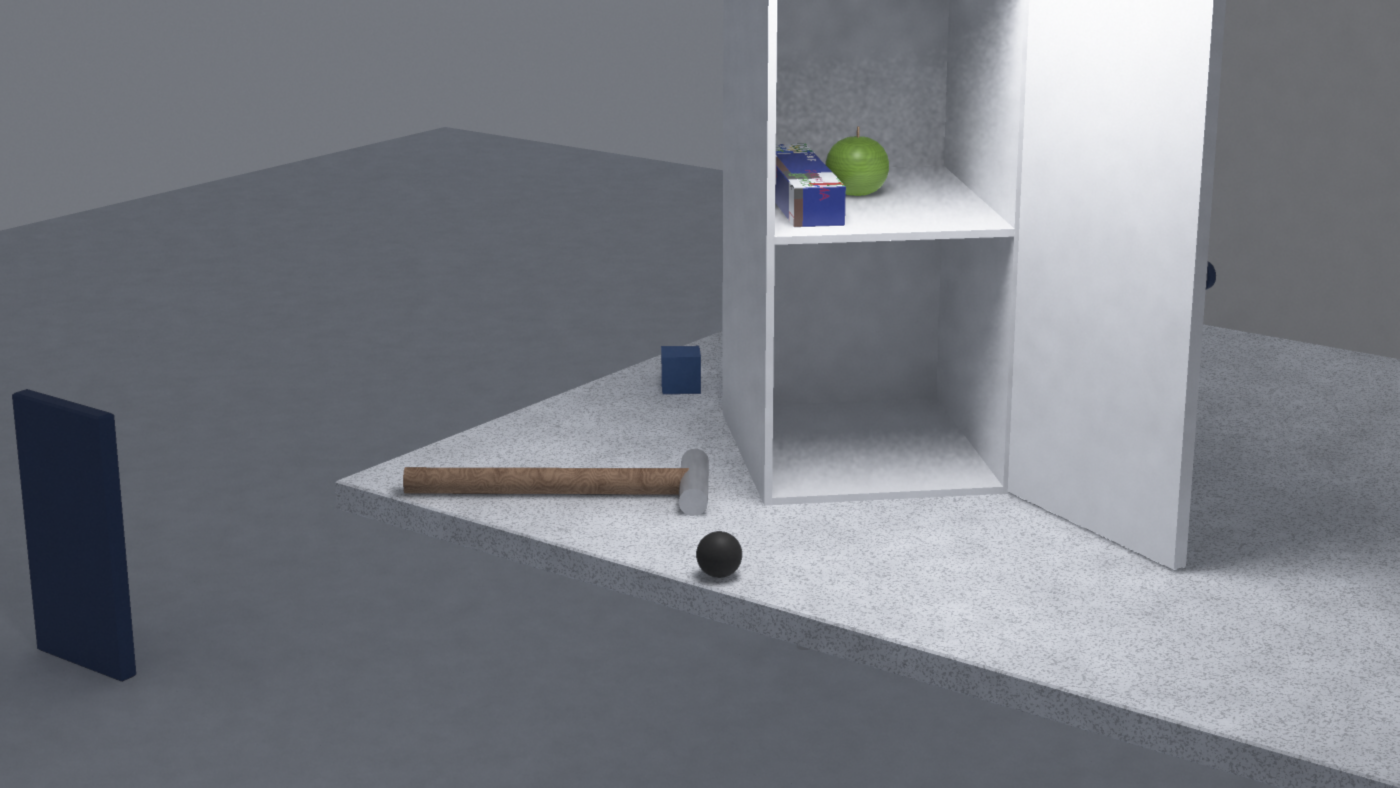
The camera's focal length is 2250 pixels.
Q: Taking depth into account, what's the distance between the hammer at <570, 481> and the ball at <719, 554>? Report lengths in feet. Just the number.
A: 0.8
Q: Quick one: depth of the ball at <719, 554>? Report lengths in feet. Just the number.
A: 6.2
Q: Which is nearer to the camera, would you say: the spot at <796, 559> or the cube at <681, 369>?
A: spot at <796, 559>
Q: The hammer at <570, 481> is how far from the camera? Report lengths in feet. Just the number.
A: 6.9
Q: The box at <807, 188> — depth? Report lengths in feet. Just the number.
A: 6.7
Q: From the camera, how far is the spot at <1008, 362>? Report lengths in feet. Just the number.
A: 6.8
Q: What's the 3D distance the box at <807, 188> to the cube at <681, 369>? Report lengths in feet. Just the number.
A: 1.4
